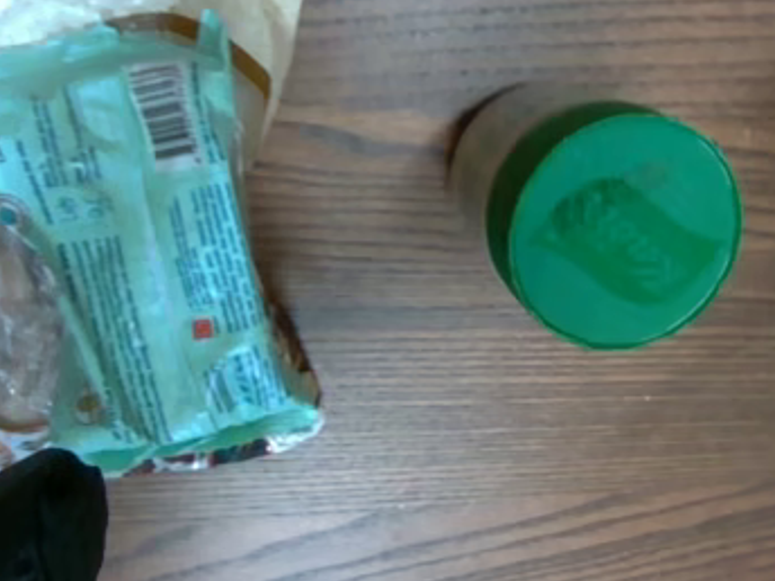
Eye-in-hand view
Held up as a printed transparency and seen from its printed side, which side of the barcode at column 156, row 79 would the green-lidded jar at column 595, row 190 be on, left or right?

Right

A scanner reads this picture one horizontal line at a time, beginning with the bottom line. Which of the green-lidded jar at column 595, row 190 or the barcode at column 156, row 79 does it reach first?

The green-lidded jar

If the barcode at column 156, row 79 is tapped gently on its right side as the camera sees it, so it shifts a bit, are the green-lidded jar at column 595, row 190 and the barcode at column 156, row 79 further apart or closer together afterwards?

Further apart

